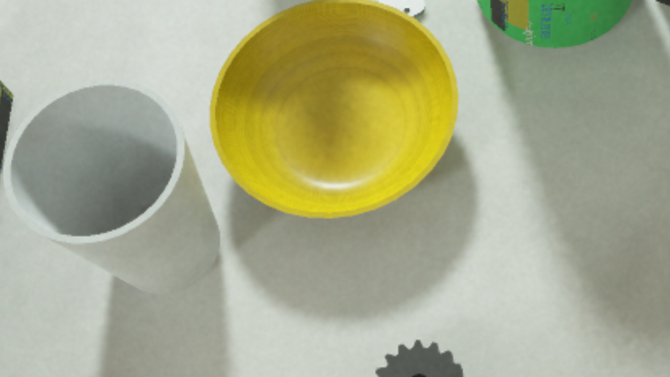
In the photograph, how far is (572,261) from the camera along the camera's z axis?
501 millimetres

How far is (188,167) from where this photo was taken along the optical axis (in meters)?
0.453

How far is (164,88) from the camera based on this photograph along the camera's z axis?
1.897ft

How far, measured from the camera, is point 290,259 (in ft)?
1.723

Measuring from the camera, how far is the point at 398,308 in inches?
19.91

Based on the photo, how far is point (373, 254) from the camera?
51.9cm

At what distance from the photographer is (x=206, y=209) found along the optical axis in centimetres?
49.6

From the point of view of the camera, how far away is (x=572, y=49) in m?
0.549

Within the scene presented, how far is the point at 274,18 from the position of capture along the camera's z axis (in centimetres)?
55.2
